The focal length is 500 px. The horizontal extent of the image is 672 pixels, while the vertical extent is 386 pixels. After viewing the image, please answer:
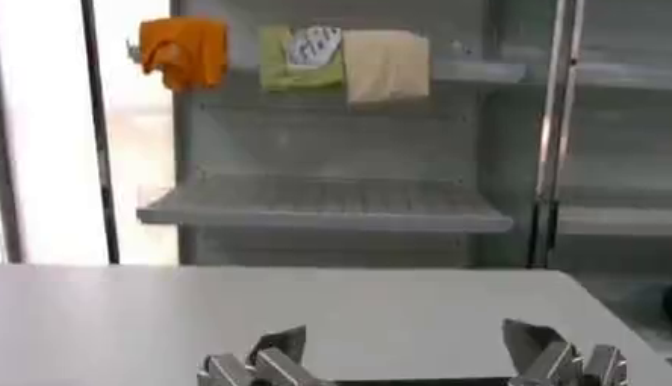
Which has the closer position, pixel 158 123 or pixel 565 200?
pixel 565 200

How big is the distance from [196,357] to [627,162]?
1.52m

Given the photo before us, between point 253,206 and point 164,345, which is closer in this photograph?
point 164,345

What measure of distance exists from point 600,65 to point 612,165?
0.53 meters

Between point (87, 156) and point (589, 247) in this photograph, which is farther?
point (87, 156)

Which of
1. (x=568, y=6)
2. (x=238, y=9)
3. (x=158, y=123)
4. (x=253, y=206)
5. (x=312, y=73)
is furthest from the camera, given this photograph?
(x=158, y=123)

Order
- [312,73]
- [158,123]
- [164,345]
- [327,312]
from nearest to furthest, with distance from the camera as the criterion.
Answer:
[164,345] < [327,312] < [312,73] < [158,123]

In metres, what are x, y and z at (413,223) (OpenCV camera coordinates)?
(0.190, 0.074, 1.203)

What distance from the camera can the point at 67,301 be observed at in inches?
22.92

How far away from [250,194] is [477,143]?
2.296 feet

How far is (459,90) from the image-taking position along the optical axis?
59.35 inches

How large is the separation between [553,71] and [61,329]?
3.172 ft

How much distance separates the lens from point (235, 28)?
60.32 inches

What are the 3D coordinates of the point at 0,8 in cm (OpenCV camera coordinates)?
(-106.1, -58.3, 177.9)

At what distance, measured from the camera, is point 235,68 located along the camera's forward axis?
118.5 centimetres

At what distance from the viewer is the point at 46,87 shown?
1.81 metres

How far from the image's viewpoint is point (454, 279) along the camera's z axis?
651 millimetres

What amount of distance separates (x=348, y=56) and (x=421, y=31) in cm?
46.7

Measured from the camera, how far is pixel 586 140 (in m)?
1.51

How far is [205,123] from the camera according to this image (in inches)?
61.89

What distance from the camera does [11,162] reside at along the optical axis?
188.1 cm

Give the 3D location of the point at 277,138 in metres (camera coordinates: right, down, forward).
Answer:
(-0.171, -0.162, 1.568)

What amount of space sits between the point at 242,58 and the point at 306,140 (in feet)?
1.39
